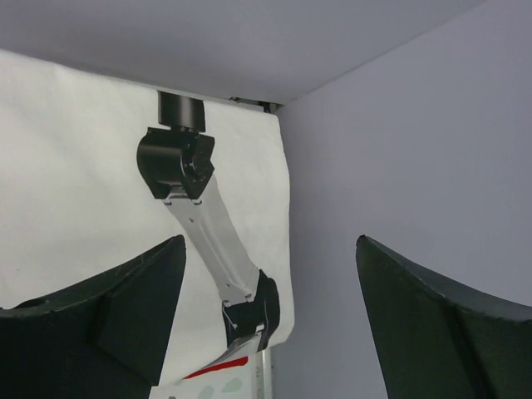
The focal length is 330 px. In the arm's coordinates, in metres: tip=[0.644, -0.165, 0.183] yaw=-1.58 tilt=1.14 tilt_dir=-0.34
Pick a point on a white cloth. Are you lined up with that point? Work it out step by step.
White cloth: pixel (80, 212)
Going straight down, the gripper lands at: (184, 248)
Error right in the picture ≈ -0.068 m
Error up in the picture ≈ 0.021 m
Picture right, in the arm's axes = (cos(yaw), sin(yaw)) = (cos(-1.58), sin(-1.58)) = (-0.009, -1.000)
Picture up, in the arm's axes = (-sin(yaw), cos(yaw)) = (1.000, -0.009)
Move = error right × picture right + error up × picture up = -0.068 × (-0.009, -1.000) + 0.021 × (1.000, -0.009) = (0.022, 0.068) m
Goal = tip + move = (0.644, -0.165) + (0.022, 0.068) = (0.666, -0.097) m
Distance to move = √(0.022² + 0.068²) = 0.071 m
Lined up (within 0.02 m)? 0.071 ≥ 0.02, so no
